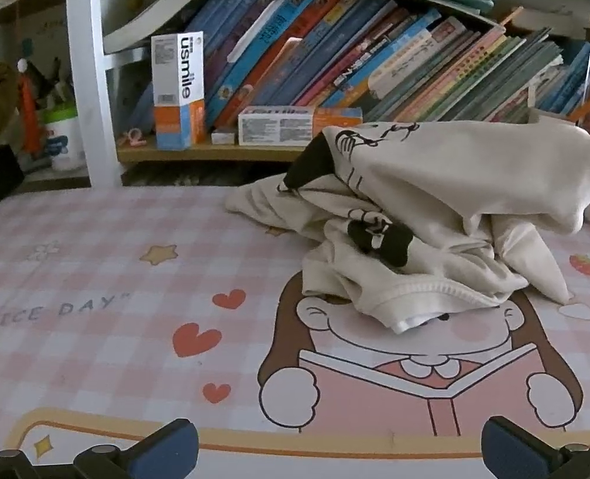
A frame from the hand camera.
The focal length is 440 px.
**Question:** From this vantage point, how far off is the pink checked mat near (65,323), in centimetres? A rough figure will do.
**Answer:** 28

**Question:** Between pixel (106,229) and the crumpled cream garment near (434,217), how far is it, in centimetres? A rough figure will do.
**Answer:** 31

**Question:** Let me know whether the crumpled cream garment near (434,217) is farther from the camera than 20 centimeters. (yes/no)
**Answer:** Yes

**Question:** Would you say pixel (406,374) sits under 50 centimeters away from the camera? (yes/no)
**Answer:** Yes

**Question:** Estimate, in the real 3D scene, the distance from the pink checked mat near (65,323) to pixel (406,374). Measure in centimetres. A rough figure will do.
**Answer:** 24

